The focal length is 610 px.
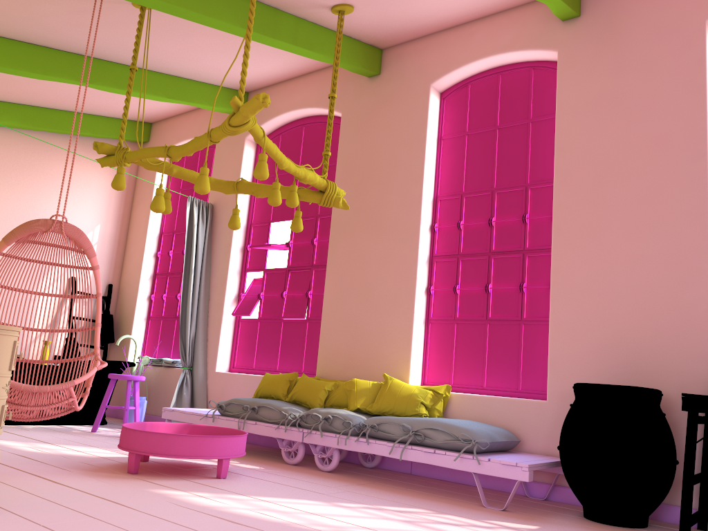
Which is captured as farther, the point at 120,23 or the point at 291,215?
the point at 291,215

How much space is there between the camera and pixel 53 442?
16.8 feet

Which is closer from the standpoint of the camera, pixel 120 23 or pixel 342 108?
pixel 120 23

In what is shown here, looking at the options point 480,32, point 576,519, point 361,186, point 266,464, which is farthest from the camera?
point 361,186

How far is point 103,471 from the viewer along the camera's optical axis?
3.99 metres

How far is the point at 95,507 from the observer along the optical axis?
3013mm

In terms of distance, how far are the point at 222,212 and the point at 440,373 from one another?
3489 mm

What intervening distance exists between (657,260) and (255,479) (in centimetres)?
321

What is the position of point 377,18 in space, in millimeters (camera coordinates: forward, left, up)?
(5503, -208, 2282)

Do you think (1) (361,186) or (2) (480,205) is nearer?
(2) (480,205)

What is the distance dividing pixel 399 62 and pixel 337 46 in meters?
1.22

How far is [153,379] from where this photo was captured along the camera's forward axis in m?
7.63

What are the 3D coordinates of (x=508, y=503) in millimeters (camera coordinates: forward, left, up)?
(3878, -977, -1462)

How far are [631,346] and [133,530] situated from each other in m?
3.42

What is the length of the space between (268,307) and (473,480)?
3118 mm

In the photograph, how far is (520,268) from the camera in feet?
17.0

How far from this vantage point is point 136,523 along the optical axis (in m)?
2.77

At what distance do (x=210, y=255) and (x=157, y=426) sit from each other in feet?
10.0

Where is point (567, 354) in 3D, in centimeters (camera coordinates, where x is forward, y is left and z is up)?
(460, -160, -61)

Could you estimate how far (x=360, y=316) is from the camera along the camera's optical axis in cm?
585

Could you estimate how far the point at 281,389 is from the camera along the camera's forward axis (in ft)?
18.6

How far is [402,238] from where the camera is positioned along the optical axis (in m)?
5.74

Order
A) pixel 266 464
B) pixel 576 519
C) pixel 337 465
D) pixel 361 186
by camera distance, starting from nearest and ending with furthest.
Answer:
1. pixel 576 519
2. pixel 266 464
3. pixel 337 465
4. pixel 361 186
